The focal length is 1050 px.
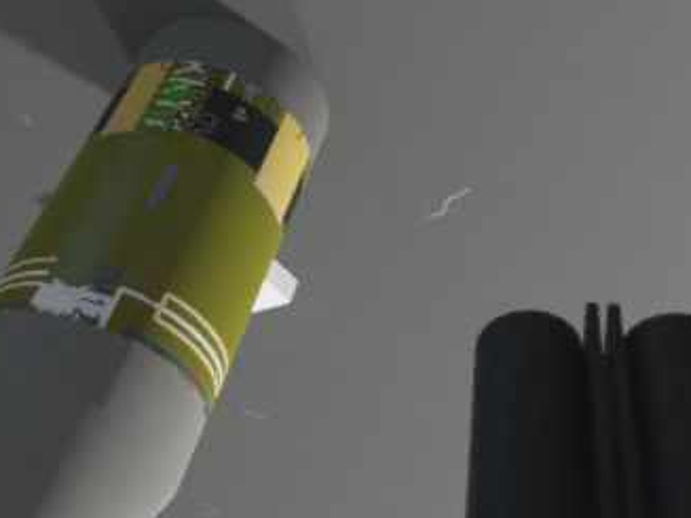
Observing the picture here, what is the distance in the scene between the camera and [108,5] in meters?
0.243

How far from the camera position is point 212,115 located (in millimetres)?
219

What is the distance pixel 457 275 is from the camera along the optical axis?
285mm

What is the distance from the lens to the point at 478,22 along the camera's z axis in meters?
0.216

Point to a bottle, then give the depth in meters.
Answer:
(89,371), 0.183 meters

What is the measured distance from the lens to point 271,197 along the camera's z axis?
223 millimetres
